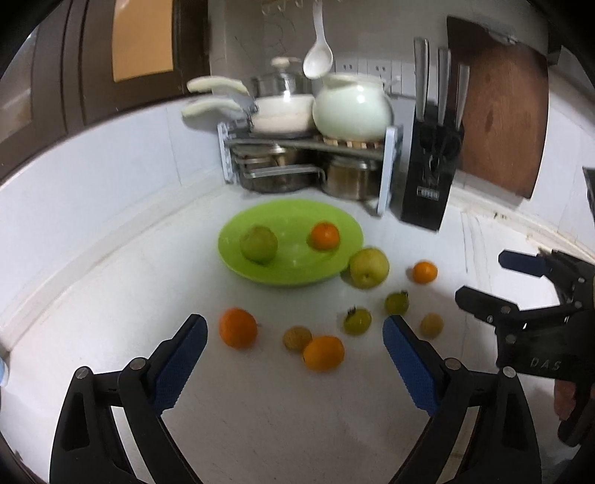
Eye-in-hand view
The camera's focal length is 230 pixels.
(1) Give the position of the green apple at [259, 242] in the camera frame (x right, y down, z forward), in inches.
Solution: (-1.8, -0.5, 11.5)
